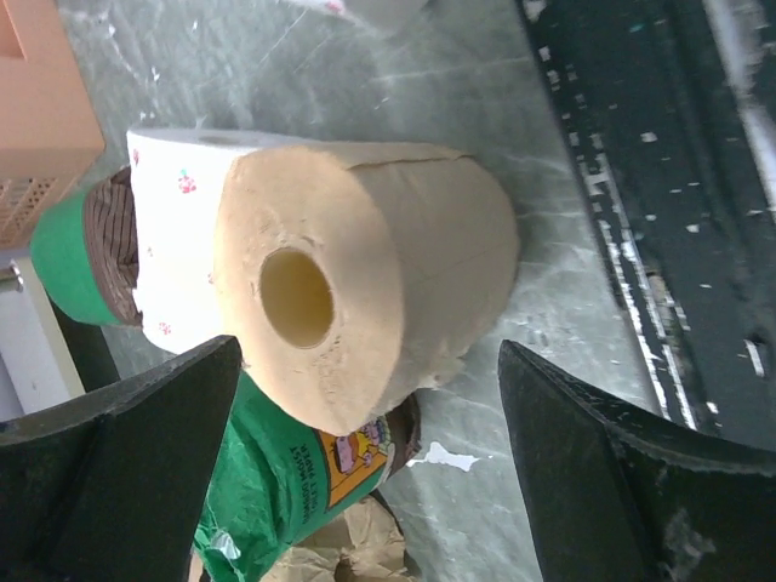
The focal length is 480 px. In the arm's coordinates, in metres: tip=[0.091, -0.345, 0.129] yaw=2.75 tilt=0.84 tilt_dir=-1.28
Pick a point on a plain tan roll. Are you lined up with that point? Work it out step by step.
Plain tan roll: at (367, 255)
Going straight down, the gripper lands at: (431, 332)
Error right in the image ~ -0.016 m
Error up in the image ~ 0.028 m
Image right, in the arm's axes = (cos(yaw), sin(yaw)) = (cos(2.75), sin(2.75)) = (-0.924, 0.382)
Image up, in the arm's axes = (-sin(yaw), cos(yaw)) = (-0.382, -0.924)
Move = error right * image right + error up * image up = -0.016 * (-0.924, 0.382) + 0.028 * (-0.382, -0.924) = (0.004, -0.032) m
Goal = tip + move = (0.091, -0.345) + (0.004, -0.032) = (0.095, -0.377) m
Distance to move = sqrt(0.004**2 + (-0.032)**2) = 0.032 m
Lined up (within 0.02 m)? 0.032 >= 0.02, so no
